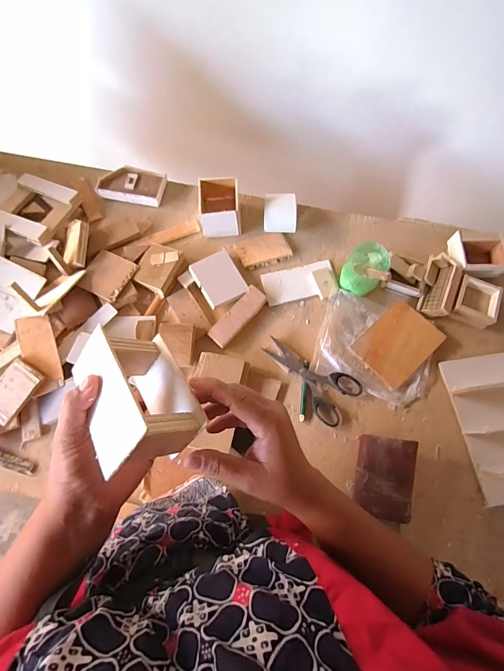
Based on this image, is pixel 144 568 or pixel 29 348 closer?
pixel 144 568

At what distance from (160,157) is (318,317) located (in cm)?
80.9

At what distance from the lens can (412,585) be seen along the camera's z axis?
11.77 inches

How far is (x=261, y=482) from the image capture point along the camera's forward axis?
28.4cm

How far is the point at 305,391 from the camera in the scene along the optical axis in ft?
1.613

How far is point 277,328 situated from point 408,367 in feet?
0.676

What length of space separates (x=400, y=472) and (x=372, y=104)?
2.794 feet

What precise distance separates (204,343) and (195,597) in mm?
326

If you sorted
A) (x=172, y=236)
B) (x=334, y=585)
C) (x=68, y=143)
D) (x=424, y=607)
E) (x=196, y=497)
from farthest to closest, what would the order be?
(x=68, y=143)
(x=172, y=236)
(x=196, y=497)
(x=424, y=607)
(x=334, y=585)

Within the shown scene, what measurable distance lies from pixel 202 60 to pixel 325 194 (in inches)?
18.61

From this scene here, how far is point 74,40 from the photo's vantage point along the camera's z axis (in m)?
0.837

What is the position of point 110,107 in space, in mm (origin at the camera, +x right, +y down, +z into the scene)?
(-394, -635, 931)

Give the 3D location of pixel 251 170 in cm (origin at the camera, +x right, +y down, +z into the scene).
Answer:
(-0.2, -50.5, 102.4)

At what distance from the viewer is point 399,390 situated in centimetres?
49.9

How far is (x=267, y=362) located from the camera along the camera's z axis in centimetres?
51.1

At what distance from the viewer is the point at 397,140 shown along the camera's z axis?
83.1 centimetres

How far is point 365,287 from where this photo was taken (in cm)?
51.8

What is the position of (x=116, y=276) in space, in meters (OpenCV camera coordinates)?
(-0.211, -0.092, 0.524)

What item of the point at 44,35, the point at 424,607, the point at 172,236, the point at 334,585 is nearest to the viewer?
the point at 334,585

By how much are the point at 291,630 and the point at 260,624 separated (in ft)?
0.064

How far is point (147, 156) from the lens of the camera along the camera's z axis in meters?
1.021

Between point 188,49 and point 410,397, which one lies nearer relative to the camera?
point 410,397

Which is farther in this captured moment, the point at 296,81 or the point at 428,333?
the point at 296,81
